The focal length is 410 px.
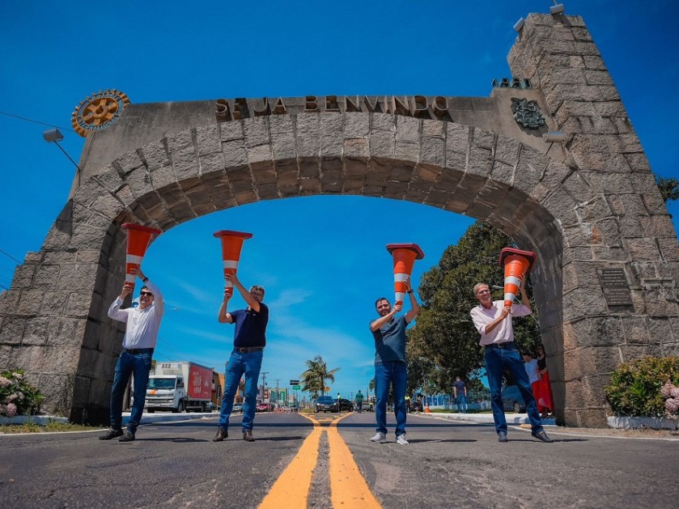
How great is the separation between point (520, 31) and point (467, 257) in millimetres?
15711

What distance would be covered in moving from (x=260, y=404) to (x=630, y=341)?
45146 millimetres

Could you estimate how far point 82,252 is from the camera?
7.34 m

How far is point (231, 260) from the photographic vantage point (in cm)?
468

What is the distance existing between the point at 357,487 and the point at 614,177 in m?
8.42

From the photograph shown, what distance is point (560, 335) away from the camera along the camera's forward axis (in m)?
7.40

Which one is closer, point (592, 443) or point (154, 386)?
point (592, 443)

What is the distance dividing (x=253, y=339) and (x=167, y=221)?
5.14 m

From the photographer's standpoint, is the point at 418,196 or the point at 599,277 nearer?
the point at 599,277

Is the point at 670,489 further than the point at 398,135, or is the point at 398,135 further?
the point at 398,135

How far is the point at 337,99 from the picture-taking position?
880cm

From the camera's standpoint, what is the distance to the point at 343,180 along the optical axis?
8823 millimetres

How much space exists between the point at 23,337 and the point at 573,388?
29.9 ft

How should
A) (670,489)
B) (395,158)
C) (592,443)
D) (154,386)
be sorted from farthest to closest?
(154,386) → (395,158) → (592,443) → (670,489)

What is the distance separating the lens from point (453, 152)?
816cm

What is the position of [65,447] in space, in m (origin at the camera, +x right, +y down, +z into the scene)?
(-2.39, 1.68, 3.56)

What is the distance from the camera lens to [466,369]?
974 inches

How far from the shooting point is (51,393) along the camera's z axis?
20.8 ft

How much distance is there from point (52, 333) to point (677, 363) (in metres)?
9.59

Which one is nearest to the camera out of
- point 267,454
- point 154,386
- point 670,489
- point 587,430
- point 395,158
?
point 670,489

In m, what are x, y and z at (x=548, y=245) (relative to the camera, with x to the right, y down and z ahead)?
(4.10, -0.18, 8.20)

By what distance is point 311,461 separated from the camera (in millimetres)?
2673

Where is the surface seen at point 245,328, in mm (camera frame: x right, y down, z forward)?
(-1124, 889, 4914)
